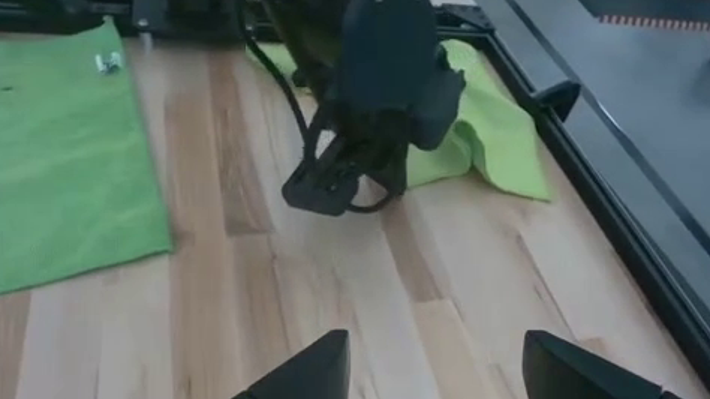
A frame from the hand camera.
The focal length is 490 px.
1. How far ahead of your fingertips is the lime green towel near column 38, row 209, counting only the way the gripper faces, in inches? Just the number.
10.3
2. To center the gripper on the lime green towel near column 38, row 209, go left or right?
left
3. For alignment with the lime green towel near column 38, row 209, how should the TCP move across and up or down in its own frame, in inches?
11.0 to the left; 1.4 down
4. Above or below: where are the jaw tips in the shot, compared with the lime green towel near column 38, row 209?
below
